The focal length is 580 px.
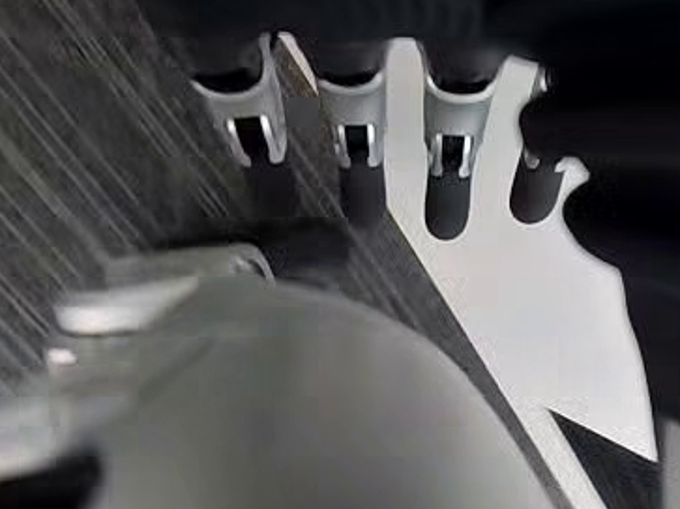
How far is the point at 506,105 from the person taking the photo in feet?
1.110

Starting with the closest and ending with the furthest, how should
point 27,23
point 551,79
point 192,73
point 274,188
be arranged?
point 551,79
point 192,73
point 274,188
point 27,23

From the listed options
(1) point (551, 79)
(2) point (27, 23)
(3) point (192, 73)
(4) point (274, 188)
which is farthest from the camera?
(2) point (27, 23)

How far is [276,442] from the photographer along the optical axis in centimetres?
16.9

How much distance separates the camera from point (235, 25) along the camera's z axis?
85mm

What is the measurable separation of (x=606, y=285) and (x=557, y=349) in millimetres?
165

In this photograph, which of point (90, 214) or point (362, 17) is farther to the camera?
point (90, 214)

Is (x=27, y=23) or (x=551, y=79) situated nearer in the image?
(x=551, y=79)

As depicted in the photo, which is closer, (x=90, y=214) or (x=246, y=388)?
(x=246, y=388)

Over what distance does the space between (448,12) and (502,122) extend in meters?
0.303

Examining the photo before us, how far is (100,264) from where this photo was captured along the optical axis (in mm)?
593

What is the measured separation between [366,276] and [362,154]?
488mm

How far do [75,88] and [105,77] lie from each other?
0.027 metres

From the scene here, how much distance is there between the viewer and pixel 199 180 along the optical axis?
608 mm

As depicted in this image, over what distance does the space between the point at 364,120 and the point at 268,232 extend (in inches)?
18.64

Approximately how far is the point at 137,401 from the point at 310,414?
6.4cm

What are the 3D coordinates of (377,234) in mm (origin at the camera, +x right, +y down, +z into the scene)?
(40, -21, 653)

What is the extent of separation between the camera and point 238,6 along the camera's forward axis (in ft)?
0.265

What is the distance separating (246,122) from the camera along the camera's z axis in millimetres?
152

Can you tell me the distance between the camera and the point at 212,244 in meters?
0.613

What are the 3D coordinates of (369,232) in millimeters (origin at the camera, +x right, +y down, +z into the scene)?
(32, -23, 651)

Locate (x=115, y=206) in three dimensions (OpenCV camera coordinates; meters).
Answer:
(-0.202, -0.039, 0.595)

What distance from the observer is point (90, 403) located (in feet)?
0.723
